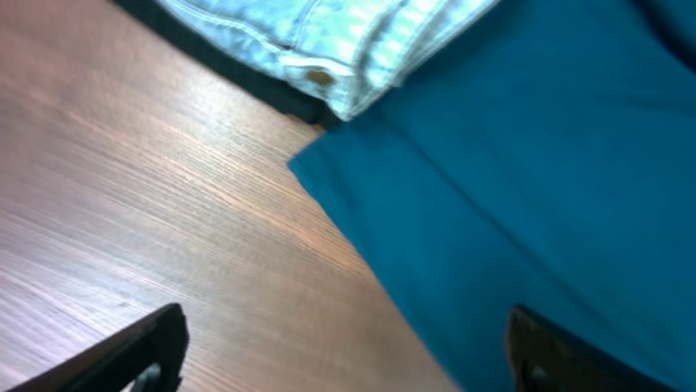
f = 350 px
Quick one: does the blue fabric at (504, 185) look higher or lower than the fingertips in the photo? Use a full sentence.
The blue fabric at (504, 185) is higher in the photo.
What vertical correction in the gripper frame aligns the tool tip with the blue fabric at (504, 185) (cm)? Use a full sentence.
For the arm to point straight at the blue fabric at (504, 185), its up/down shift in the tool frame is 4.4 cm down.
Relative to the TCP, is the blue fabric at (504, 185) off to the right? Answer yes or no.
yes
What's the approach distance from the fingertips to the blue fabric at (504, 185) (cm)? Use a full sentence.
Along where the gripper points, the separation between its tips and the blue fabric at (504, 185) is 18.9 cm.
